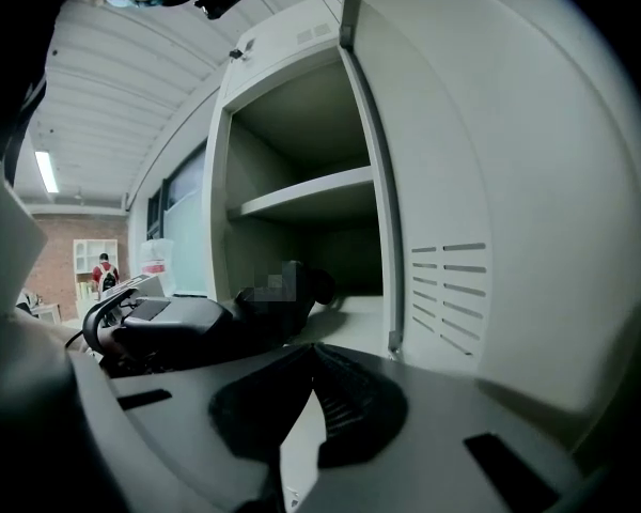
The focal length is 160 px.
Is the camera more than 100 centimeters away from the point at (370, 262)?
Nope
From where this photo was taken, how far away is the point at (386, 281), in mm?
Roughly 134 millimeters.
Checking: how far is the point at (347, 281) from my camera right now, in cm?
Its depth is about 55.5 centimeters.
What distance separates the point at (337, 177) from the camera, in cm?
It's about 20.1 centimeters away.
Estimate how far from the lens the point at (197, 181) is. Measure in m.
The point at (197, 181) sits about 1.540 meters away.
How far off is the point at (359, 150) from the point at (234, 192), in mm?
Straight line: 395 millimeters.
